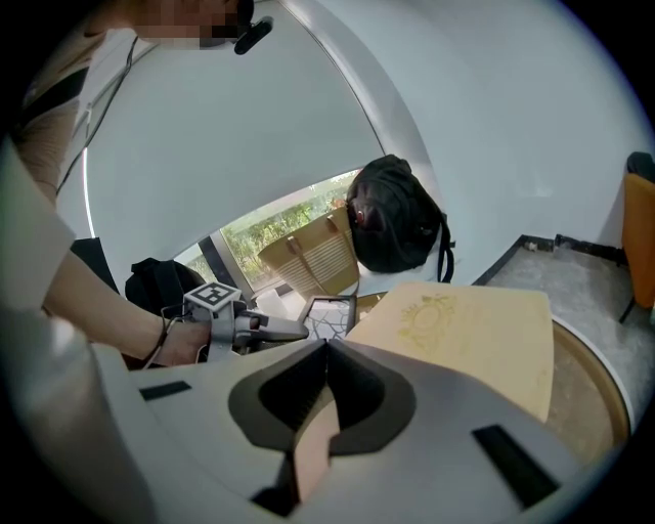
Please report the distance between the lens and point (x=199, y=323).
Answer: about 16.3 centimeters
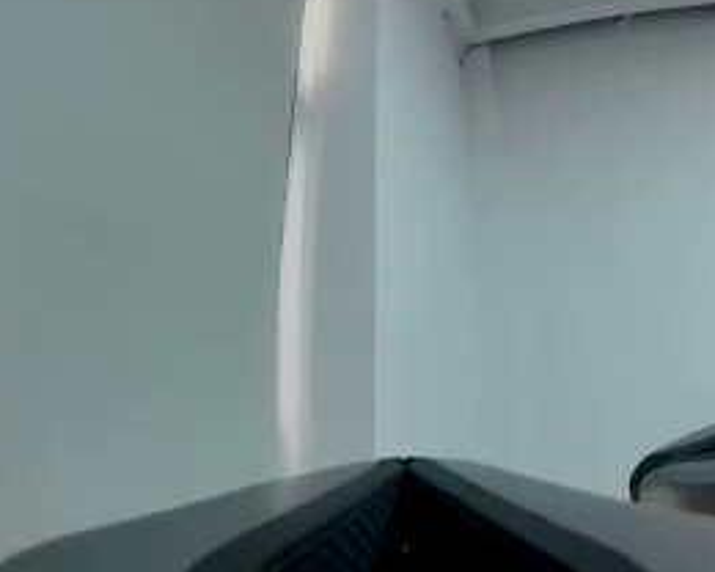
Please report the distance between the lens and point (x=499, y=427).
Answer: about 159.7 centimeters
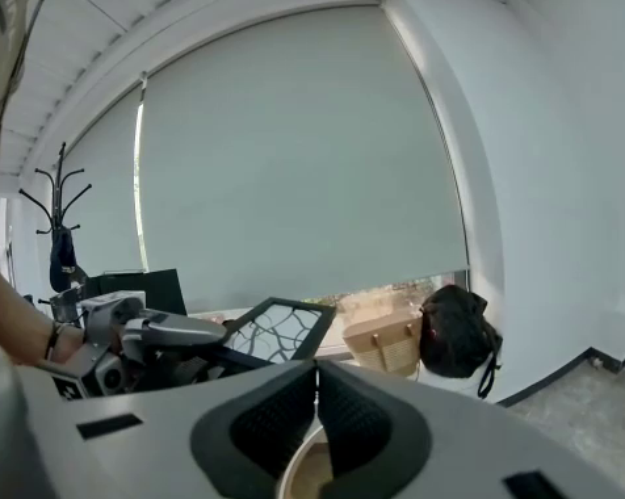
Please report the distance between the lens and point (x=339, y=325).
Answer: about 121.4 centimeters
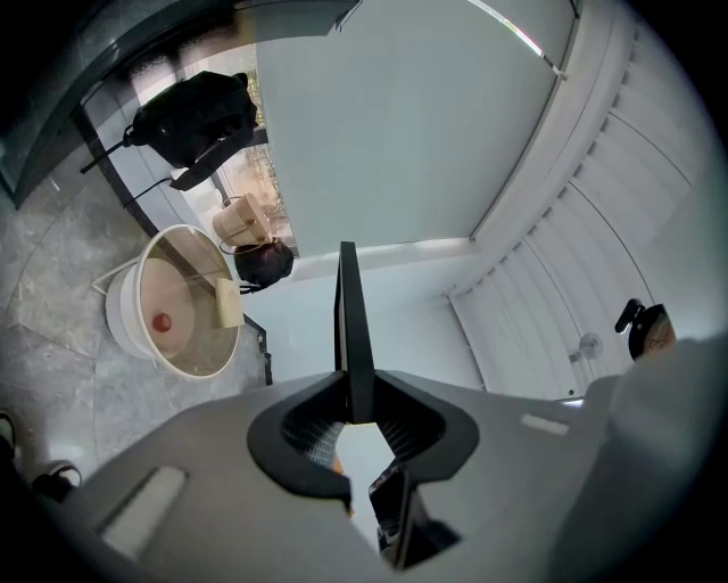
Please report the distance between the lens and point (x=495, y=189).
Answer: about 114.2 centimeters
